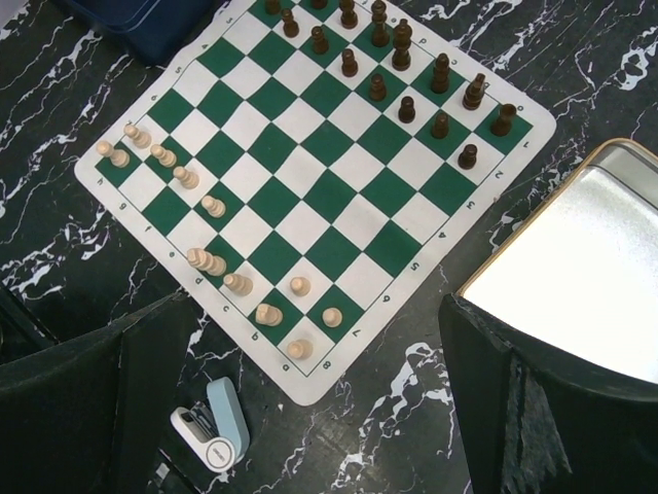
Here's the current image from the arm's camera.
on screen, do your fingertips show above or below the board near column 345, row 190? below
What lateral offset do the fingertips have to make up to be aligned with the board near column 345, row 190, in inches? right by 0.8
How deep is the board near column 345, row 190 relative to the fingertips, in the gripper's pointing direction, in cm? 21.6
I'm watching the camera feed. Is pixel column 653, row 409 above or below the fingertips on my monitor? below
